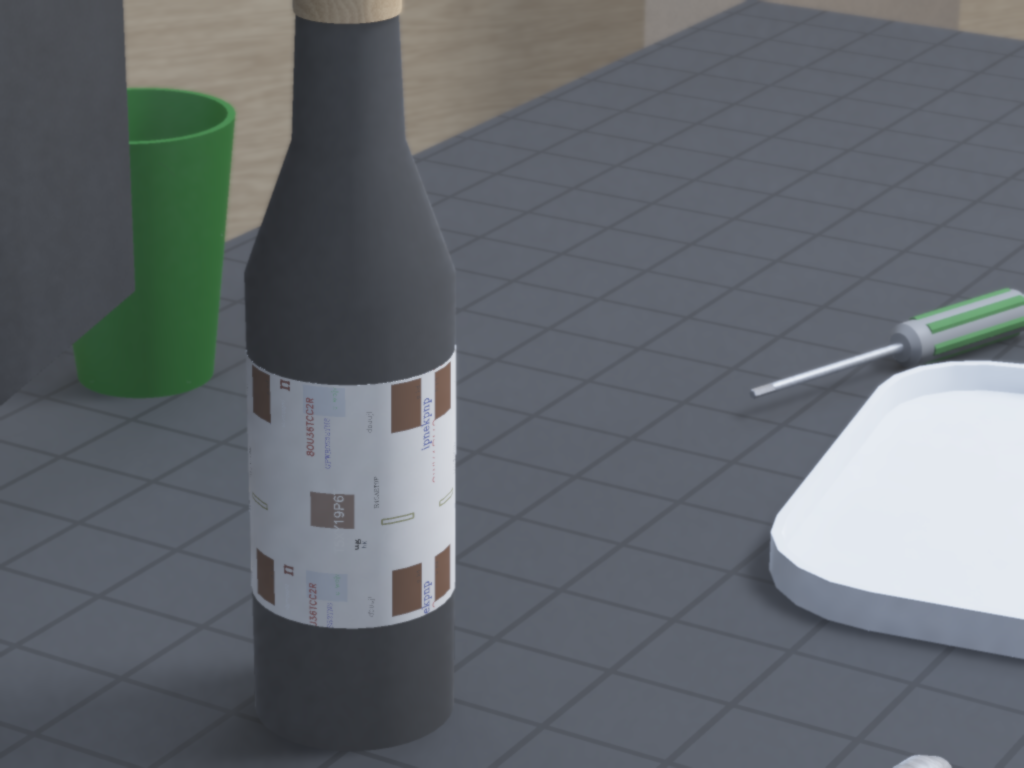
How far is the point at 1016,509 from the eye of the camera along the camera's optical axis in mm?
1001

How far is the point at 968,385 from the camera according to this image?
43.44 inches

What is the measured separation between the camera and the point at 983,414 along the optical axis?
1082mm

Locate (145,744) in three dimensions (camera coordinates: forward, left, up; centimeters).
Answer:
(84.6, 10.7, -10.6)

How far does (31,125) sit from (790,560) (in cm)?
28.5

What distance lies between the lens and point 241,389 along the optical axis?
110.6 centimetres

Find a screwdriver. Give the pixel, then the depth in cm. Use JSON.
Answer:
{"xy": [933, 336], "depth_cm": 112.8}

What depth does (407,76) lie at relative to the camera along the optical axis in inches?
141.35

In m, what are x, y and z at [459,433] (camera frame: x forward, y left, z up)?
(1.068, 0.019, -0.018)

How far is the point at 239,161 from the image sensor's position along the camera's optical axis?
11.552 ft

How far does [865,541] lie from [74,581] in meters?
0.265

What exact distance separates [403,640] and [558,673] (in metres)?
0.073

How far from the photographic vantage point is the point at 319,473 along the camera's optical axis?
2.662 ft

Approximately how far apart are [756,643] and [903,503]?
0.389 ft

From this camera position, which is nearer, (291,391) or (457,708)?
(291,391)

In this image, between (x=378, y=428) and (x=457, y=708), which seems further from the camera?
(x=457, y=708)

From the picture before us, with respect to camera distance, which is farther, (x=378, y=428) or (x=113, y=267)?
(x=113, y=267)

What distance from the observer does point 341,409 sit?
2.636 ft
